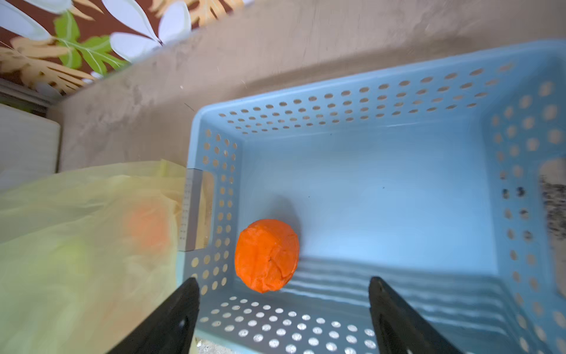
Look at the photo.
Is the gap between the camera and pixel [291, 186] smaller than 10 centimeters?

No.

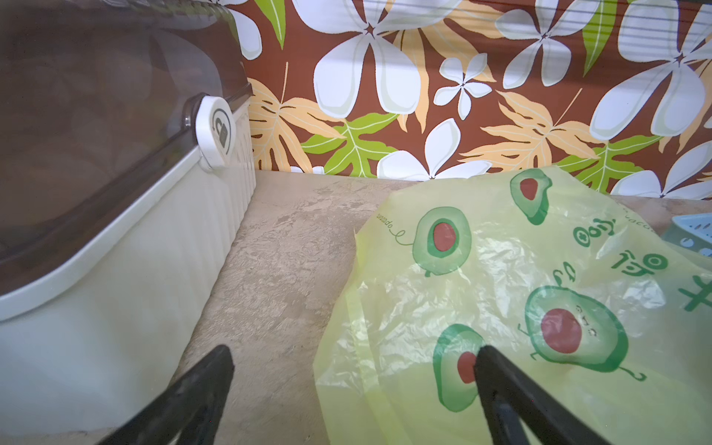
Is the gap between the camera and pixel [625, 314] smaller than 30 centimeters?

Yes.

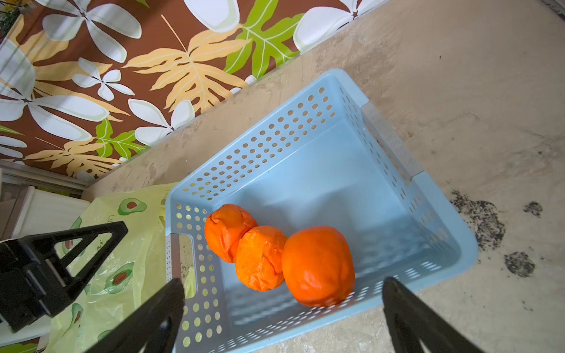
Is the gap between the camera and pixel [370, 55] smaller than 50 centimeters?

Yes.

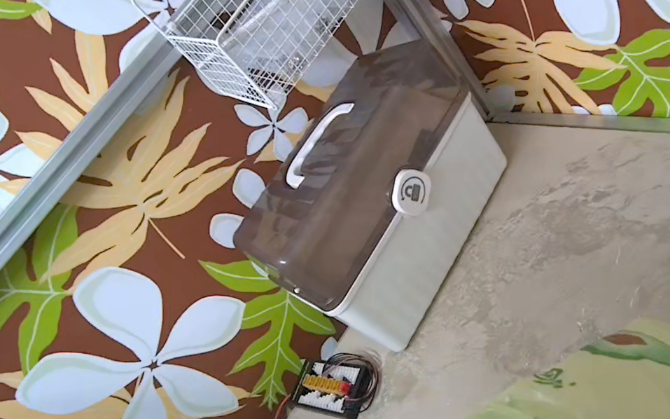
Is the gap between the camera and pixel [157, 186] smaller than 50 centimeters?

No.

